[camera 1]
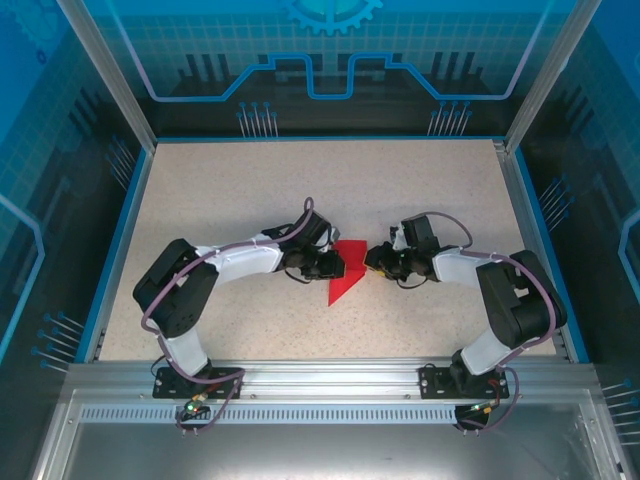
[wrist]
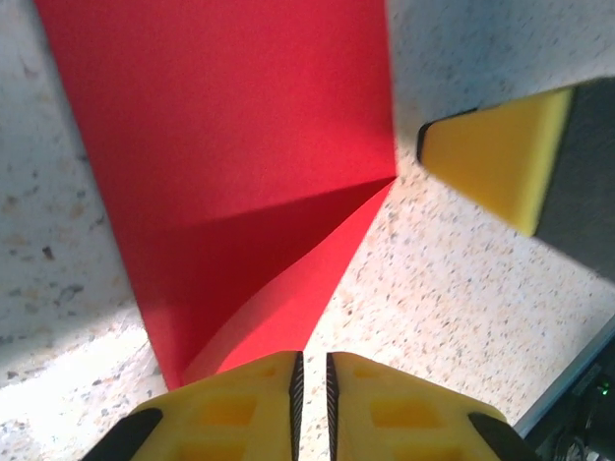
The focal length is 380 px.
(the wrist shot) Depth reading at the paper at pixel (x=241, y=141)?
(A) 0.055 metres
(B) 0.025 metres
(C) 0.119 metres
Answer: C
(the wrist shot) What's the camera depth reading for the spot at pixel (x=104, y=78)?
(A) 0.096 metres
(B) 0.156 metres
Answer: A
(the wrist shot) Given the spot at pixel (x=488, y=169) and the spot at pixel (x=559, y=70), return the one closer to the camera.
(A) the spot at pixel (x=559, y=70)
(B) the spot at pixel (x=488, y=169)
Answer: B
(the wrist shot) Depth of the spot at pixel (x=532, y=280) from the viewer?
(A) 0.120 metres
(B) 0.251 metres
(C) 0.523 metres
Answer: B
